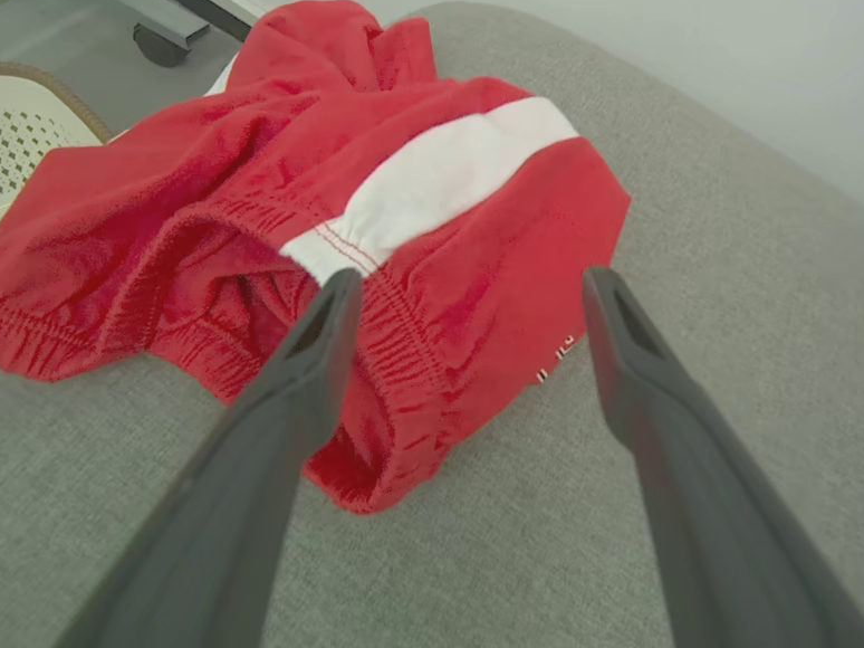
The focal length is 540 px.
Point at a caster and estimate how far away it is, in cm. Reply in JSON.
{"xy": [164, 54], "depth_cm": 71.7}
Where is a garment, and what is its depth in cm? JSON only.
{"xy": [397, 174], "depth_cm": 16.5}
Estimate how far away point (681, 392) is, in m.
0.075
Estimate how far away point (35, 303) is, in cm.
16.4
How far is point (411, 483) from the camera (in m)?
0.153
